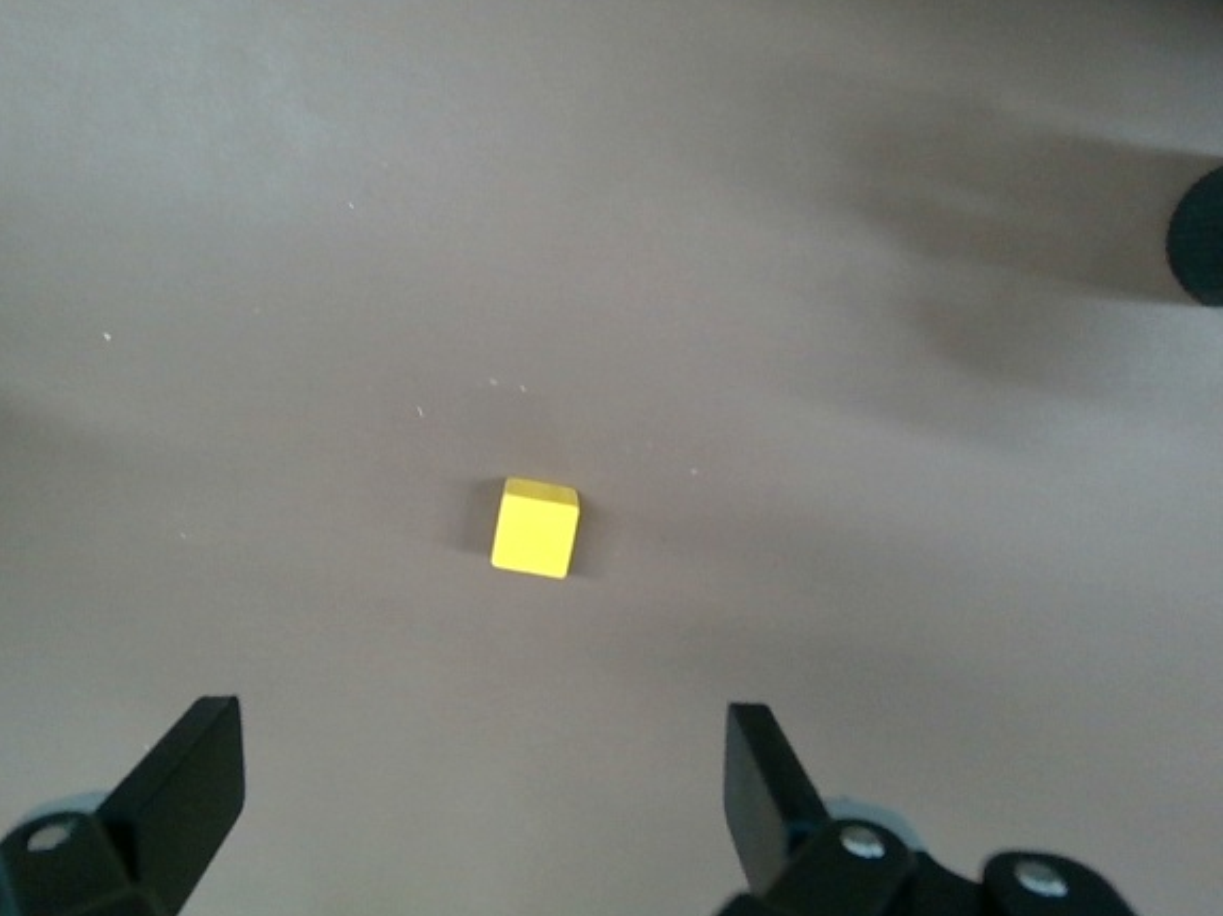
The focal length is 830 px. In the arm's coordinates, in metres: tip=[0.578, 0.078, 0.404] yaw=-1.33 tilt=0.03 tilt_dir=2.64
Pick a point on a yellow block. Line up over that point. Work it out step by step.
Yellow block: pixel (537, 514)
Going straight down, the gripper lands at: (537, 427)
Offset right in the image ≈ 0.001 m
Offset up in the image ≈ -0.050 m
Image right, in the arm's axes = (cos(yaw), sin(yaw)) = (cos(-1.33), sin(-1.33)) = (0.238, -0.971)
Image up, in the arm's axes = (-sin(yaw), cos(yaw)) = (0.971, 0.238)
Move = offset right * image right + offset up * image up = 0.001 * (0.238, -0.971) + (-0.050) * (0.971, 0.238) = (-0.048, -0.013) m
Goal = tip + move = (0.578, 0.078) + (-0.048, -0.013) = (0.530, 0.065) m
Length of the move = sqrt((-0.048)^2 + (-0.013)^2) = 0.050 m
Lined up already (within 0.02 m)? 0.050 >= 0.02, so no
